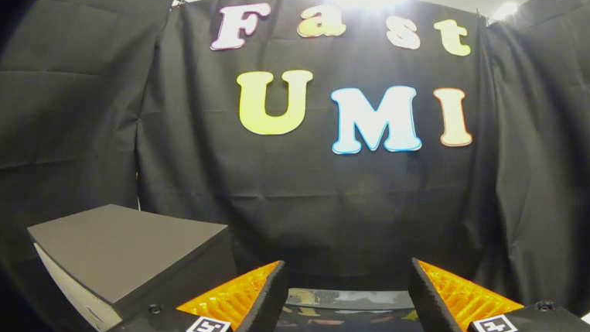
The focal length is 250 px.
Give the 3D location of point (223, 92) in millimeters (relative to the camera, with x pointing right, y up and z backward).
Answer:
(-326, 362, -1047)

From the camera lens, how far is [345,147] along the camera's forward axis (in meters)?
0.984

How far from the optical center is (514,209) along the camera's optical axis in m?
0.694

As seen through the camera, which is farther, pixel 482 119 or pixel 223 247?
pixel 482 119

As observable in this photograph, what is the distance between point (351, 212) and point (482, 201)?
24.02 inches

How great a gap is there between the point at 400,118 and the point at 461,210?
0.553 meters

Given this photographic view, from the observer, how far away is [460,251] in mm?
932

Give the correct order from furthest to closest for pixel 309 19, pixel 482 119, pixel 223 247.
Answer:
pixel 309 19, pixel 482 119, pixel 223 247

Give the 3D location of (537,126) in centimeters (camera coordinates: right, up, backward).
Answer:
(94.8, 19.0, -65.1)

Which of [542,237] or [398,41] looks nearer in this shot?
[542,237]

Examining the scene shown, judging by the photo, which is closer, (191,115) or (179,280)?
(179,280)

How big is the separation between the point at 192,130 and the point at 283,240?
654 mm

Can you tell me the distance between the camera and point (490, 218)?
858mm

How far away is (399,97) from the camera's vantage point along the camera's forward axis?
3.150ft

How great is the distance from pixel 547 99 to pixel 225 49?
1.438m

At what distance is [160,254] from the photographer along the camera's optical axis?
12.13 inches

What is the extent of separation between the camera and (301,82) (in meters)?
1.037

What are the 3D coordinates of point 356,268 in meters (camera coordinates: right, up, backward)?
(0.236, -0.497, -0.959)

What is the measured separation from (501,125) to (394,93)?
508mm

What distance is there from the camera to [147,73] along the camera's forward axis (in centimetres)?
96.7

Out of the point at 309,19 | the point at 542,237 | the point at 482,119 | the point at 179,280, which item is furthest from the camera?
the point at 309,19

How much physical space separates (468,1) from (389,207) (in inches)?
107.59

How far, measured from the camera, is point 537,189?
24.29 inches
